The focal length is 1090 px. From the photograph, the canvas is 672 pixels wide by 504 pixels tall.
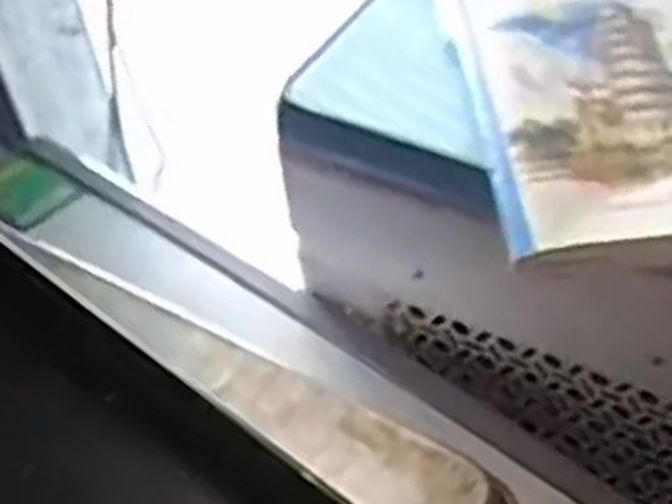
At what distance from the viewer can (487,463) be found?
61.3cm

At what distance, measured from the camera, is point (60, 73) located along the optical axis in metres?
0.895

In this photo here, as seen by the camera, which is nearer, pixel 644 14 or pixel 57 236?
pixel 644 14

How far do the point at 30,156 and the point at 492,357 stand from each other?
14.51 inches

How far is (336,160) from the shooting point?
2.042 feet

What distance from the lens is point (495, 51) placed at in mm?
590

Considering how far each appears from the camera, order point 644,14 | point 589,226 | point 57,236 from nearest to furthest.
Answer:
point 589,226, point 644,14, point 57,236

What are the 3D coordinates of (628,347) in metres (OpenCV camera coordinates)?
(0.162, 0.052, 0.583)

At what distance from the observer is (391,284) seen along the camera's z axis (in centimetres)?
66.5

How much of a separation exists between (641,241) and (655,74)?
0.434ft

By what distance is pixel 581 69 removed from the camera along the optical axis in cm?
57.9

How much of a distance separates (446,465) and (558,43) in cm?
23.8

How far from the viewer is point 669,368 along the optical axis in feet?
1.884

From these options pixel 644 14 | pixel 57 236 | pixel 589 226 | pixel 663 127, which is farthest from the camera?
pixel 57 236

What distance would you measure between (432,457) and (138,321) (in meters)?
0.185

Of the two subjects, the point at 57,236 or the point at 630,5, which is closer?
the point at 630,5

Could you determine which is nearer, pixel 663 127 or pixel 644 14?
pixel 663 127

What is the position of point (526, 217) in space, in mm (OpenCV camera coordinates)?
(90, -16, 507)

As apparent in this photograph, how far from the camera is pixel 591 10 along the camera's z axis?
0.622 meters

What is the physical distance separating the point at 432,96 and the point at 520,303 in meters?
0.127

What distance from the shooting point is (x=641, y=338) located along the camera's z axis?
1.866 ft

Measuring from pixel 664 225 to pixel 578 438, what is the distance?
0.231m

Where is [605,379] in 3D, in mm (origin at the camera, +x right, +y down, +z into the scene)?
(158, 74, 620)
